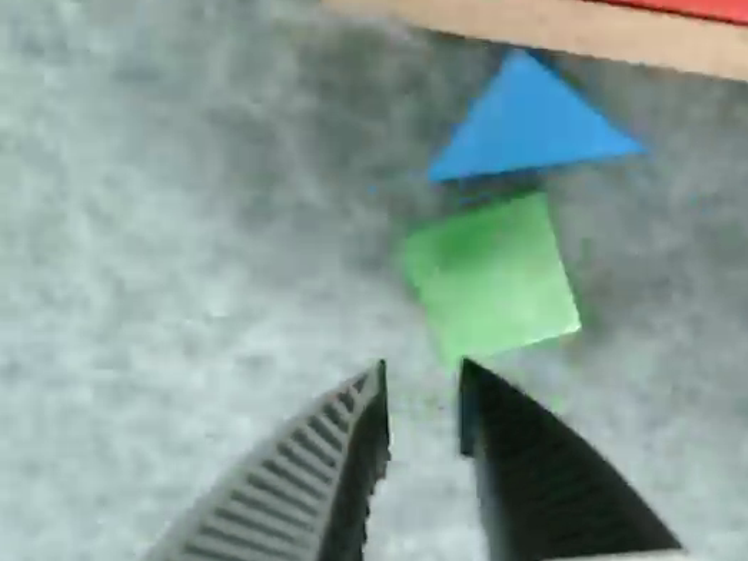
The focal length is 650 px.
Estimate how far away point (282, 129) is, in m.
0.154
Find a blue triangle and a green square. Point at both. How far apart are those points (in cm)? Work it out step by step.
Blue triangle: pixel (531, 120), depth ≈ 14.0 cm
Green square: pixel (492, 281), depth ≈ 15.1 cm
Offset across the image ≈ 3.5 cm
Depth offset = 15.1 - 14.0 = 1.1 cm
Total distance = √(offset across the image² + depth offset²) = √(3.5² + 1.1²) = 3.7 cm
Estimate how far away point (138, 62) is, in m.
0.150
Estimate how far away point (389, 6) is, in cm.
13.6
